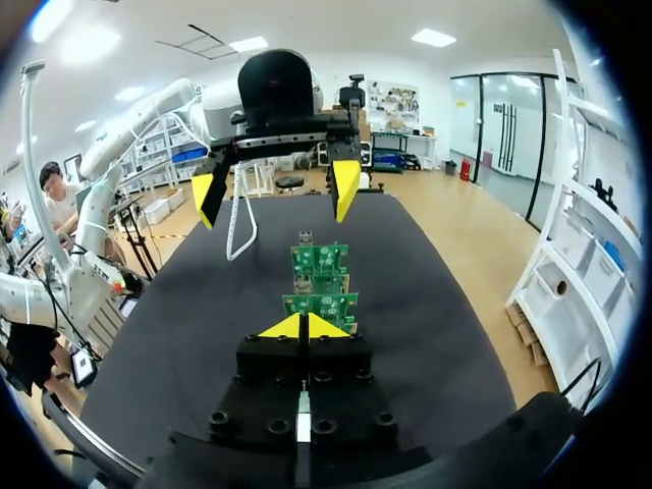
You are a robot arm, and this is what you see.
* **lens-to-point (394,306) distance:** 33 cm
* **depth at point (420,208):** 236 cm
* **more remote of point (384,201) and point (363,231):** point (384,201)
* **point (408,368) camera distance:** 23 cm
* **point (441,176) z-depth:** 348 cm
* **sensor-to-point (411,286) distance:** 37 cm
